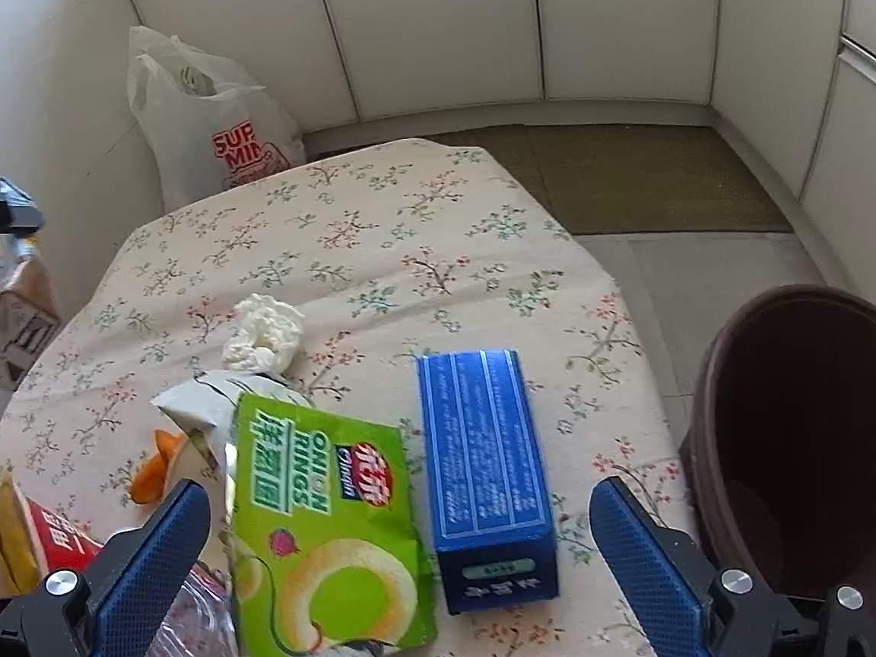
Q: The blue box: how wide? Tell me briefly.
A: Maybe 56mm.
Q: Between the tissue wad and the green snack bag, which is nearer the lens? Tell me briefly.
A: The green snack bag is the nearer one.
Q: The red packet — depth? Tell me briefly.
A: The depth is 198mm.
